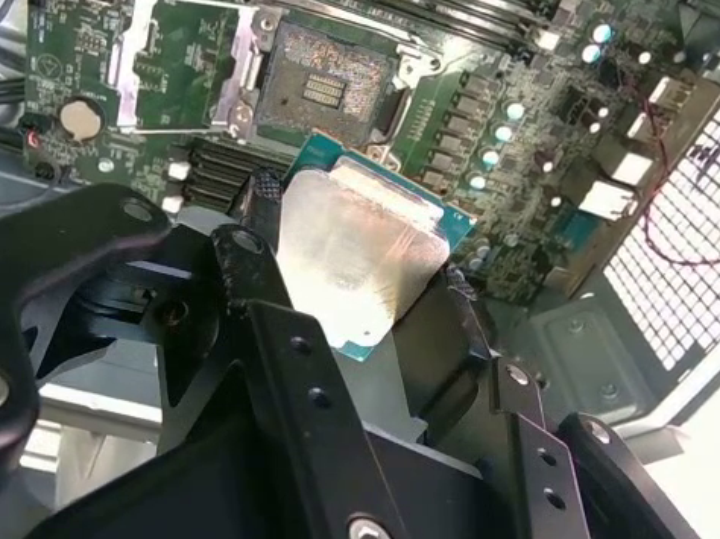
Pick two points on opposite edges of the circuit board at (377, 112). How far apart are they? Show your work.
Physical size ≈ 30.2 cm
Opposite edges: (28, 112), (631, 112)
Size in pixels = 631 − 28 = 603 px
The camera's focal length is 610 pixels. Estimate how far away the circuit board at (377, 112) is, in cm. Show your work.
Distance = focal length × physical size ÷ size in pixels = 610 × 30.2 ÷ 603 = 30.6 cm
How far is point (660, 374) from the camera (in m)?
0.256
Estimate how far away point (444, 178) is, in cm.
32.2
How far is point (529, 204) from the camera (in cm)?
33.1
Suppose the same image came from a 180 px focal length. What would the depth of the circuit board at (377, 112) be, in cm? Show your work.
Distance = focal length × physical size ÷ size in pixels = 180 × 30.2 ÷ 603 = 9.0 cm
